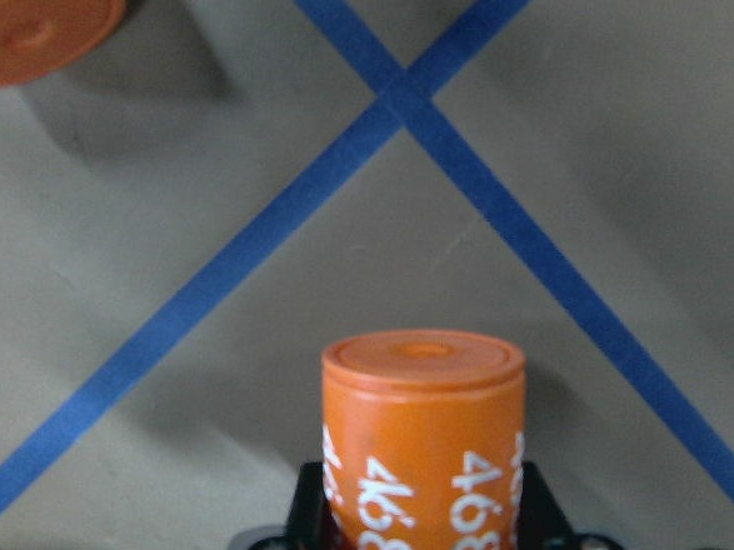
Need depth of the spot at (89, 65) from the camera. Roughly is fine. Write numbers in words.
fifteen centimetres
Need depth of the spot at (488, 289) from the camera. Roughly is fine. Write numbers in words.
sixteen centimetres
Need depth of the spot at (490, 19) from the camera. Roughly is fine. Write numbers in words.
fifteen centimetres
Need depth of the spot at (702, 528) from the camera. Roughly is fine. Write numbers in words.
eighteen centimetres
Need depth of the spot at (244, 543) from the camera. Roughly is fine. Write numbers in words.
seventeen centimetres
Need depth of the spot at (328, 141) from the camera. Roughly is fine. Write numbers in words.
sixteen centimetres
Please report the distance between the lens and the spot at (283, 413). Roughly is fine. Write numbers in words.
seventeen centimetres
